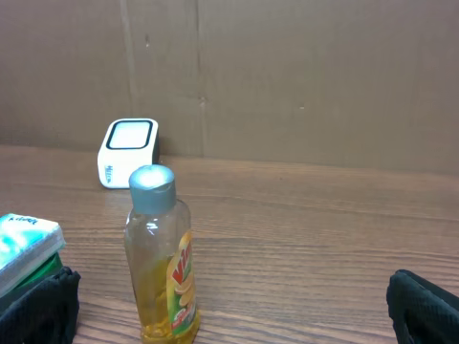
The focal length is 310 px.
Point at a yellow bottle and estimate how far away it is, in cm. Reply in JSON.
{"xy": [159, 233], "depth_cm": 21.6}
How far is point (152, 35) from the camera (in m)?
0.570
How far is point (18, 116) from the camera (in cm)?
68.9
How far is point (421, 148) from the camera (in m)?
0.580
